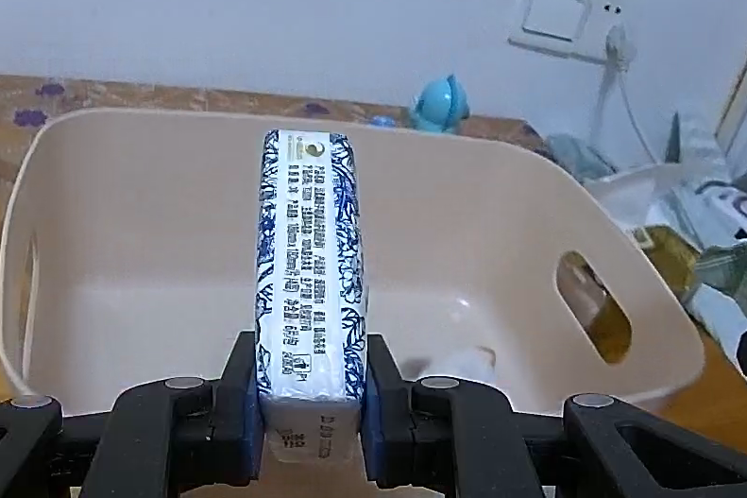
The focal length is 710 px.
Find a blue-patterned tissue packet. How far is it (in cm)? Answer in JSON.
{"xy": [310, 273], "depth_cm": 13.0}
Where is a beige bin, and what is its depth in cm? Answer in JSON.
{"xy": [645, 320], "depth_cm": 31.8}
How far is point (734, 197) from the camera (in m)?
0.663
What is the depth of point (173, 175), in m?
0.369
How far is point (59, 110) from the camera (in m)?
0.567
